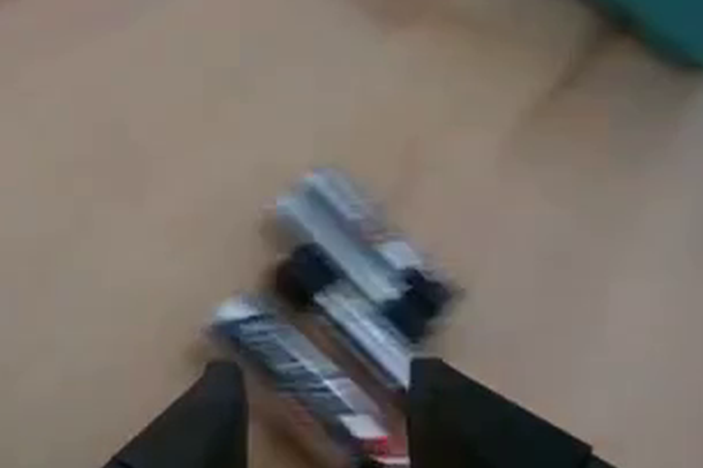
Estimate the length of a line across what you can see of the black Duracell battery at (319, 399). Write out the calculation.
Actual span ≈ 1.5 cm
Opposite edges: (288, 431), (345, 374)
Apparent span = √((345 − 288)² + (431 − 374)²) = 81 px
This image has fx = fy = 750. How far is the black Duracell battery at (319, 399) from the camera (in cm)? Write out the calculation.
Depth = focal length × actual span / apparent span = 750 × 1.5 / 81 = 13.9 cm
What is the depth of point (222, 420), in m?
0.084
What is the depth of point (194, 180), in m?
0.166
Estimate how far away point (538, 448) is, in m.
0.075
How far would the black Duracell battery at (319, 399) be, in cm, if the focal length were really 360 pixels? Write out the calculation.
Depth = focal length × actual span / apparent span = 360 × 1.5 / 81 = 6.7 cm
